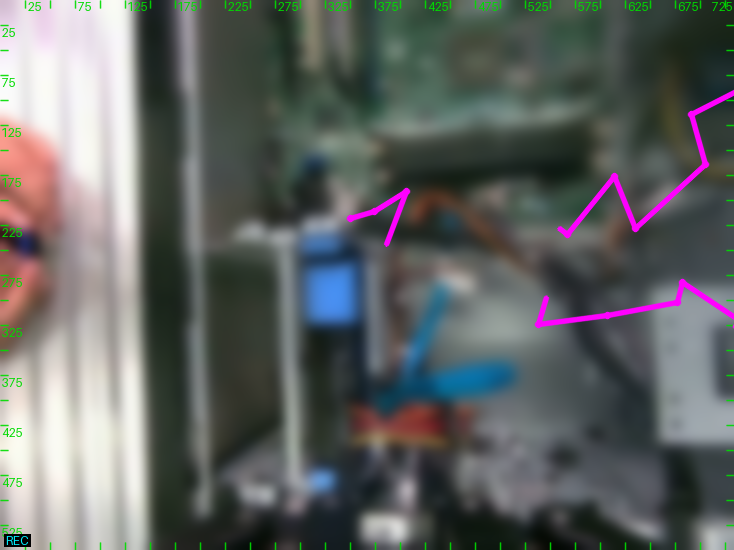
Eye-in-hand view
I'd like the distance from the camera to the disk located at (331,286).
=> About 228 mm.
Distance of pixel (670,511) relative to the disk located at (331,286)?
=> About 162 mm.
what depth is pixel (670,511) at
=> About 190 mm.
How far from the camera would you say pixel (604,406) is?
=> About 352 mm.
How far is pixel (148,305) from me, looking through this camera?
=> About 225 mm.
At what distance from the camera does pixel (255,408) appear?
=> About 333 mm.
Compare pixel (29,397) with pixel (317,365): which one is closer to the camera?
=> Pixel (317,365).
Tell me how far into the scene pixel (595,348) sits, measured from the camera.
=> About 240 mm.
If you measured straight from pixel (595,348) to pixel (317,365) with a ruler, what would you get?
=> About 134 mm.
